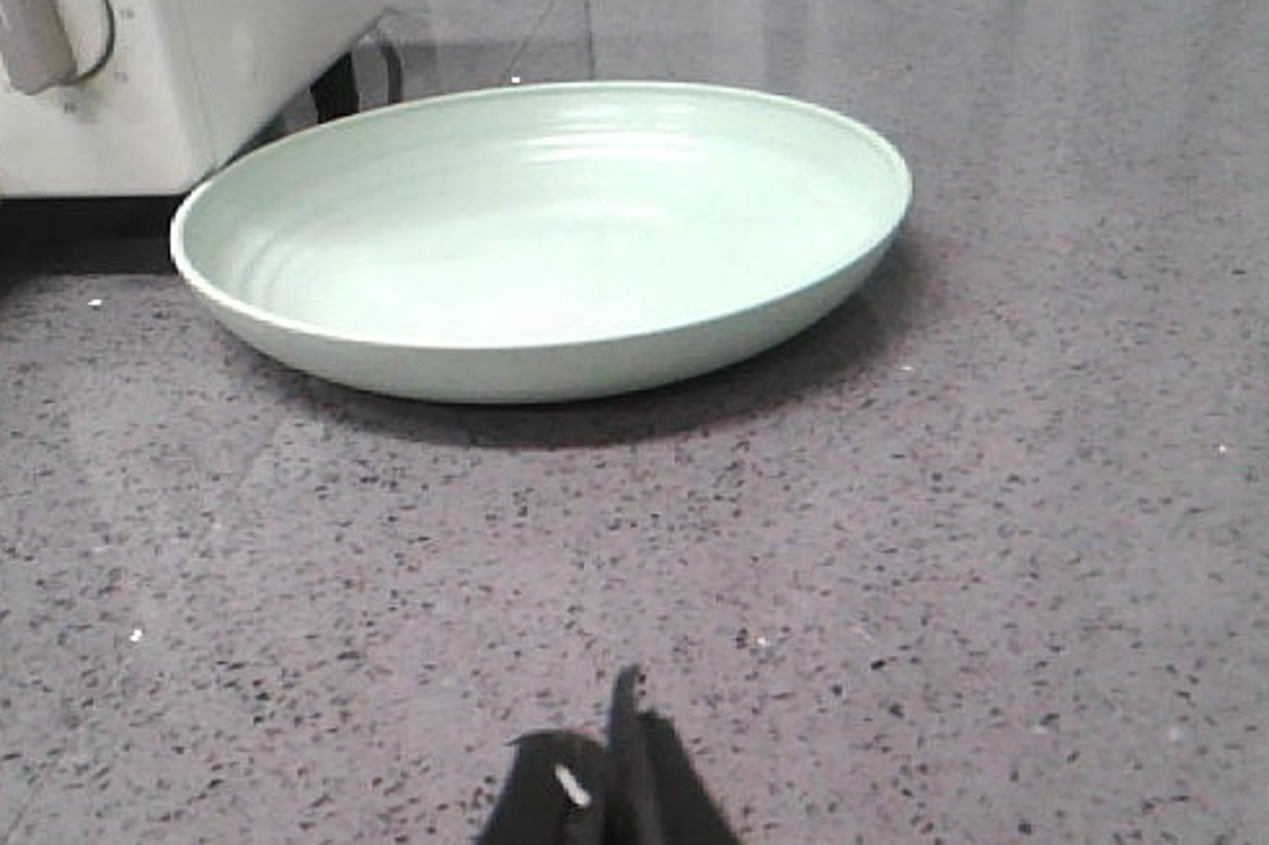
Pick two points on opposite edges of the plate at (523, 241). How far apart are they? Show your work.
True size ≈ 17.8 cm
Edge pixels: (177, 260), (895, 227)
Size in the image = √((895 − 177)² + (260 − 227)²) = 719 px
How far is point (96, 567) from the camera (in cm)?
25.7
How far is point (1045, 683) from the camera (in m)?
0.21
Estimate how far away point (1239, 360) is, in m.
0.29
